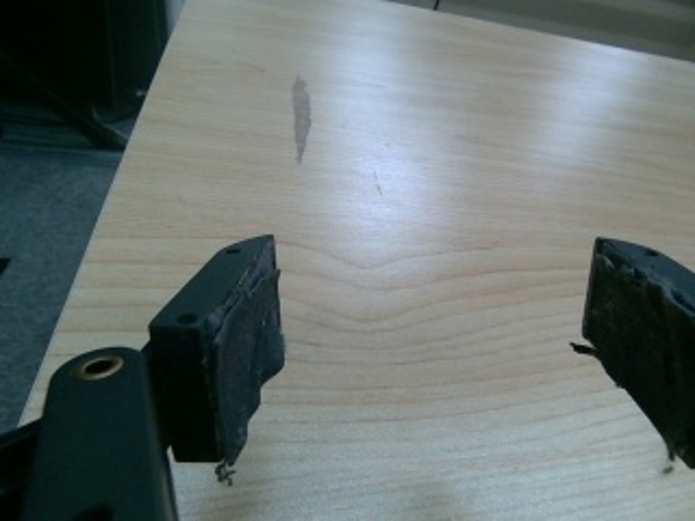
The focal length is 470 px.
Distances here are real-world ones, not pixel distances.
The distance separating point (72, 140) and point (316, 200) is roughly 131.1 centimetres.
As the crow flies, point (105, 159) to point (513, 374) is 131.1 centimetres.
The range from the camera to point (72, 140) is 127.5 centimetres.
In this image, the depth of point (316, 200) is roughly 19.9 centimetres.
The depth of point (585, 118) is 32.2 centimetres.
